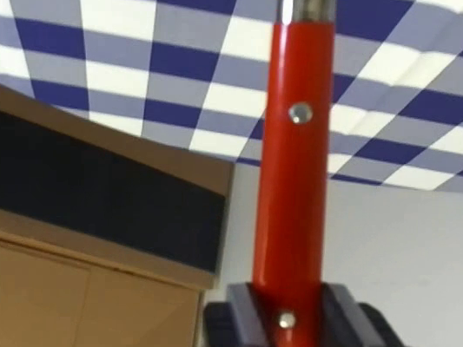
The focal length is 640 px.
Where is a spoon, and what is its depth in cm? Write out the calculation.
Pixel: (294, 168)
Endpoints: (260, 153), (328, 157)
Size in pixels = √((328 − 260)² + (157 − 153)²) = 68 px
True size ≈ 1.6 cm
Depth = focal length × true size ÷ size in pixels = 640 × 1.6 ÷ 68 = 15.1 cm
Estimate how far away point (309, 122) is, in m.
0.150
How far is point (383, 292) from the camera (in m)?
0.851
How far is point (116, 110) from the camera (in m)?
0.510
